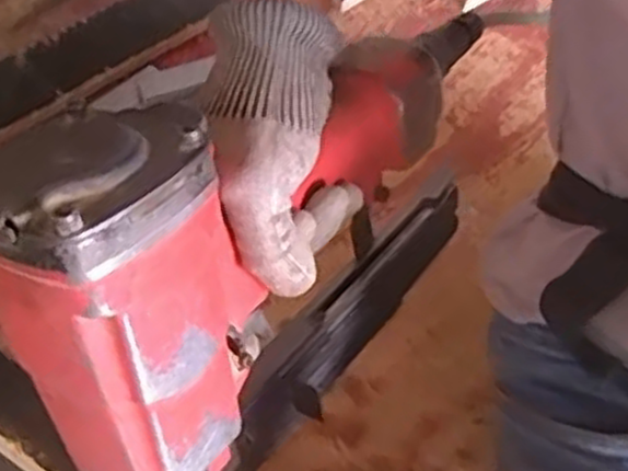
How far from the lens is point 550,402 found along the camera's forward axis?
435 mm

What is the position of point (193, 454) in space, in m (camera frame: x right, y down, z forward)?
(-0.049, 0.088, 0.334)

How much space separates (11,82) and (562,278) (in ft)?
1.607

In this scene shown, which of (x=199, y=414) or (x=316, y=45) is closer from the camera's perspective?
(x=199, y=414)

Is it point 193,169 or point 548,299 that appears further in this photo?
point 548,299

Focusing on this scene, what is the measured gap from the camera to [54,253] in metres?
0.252

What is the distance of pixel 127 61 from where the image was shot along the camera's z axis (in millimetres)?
723

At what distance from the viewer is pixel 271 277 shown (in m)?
0.356

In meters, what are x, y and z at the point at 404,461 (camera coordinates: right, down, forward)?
(0.057, 0.144, 0.532)

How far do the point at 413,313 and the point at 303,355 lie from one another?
159 mm

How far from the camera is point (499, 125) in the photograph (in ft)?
2.321

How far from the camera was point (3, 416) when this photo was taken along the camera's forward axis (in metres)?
0.467

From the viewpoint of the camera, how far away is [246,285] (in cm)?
37.2

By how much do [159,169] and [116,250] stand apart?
0.108 feet

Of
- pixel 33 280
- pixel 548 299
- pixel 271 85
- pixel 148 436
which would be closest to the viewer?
pixel 33 280

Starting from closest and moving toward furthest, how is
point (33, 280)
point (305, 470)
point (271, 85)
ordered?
point (33, 280) → point (271, 85) → point (305, 470)

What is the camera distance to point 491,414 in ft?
1.821

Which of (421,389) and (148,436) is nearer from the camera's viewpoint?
(148,436)

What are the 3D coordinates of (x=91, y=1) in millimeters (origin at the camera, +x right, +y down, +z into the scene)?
(-204, -213, 777)

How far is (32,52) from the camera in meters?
0.723

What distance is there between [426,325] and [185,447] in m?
0.295

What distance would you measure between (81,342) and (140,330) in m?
0.020

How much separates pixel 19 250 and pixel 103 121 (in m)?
0.074
